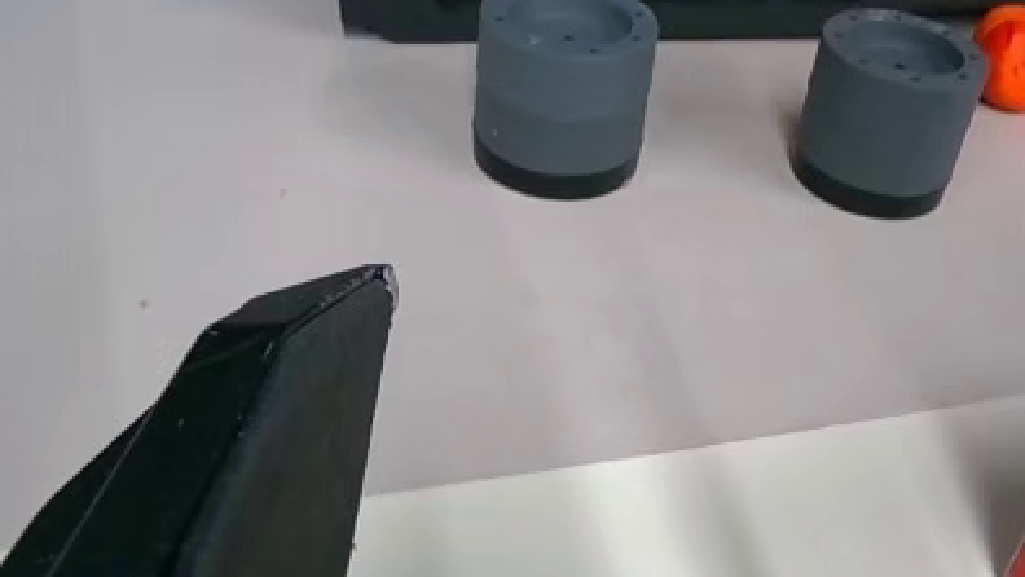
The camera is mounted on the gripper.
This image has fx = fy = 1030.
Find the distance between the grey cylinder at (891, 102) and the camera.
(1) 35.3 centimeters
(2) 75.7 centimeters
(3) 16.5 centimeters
(1) 35.3 centimeters

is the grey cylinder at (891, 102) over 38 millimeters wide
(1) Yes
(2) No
(1) Yes

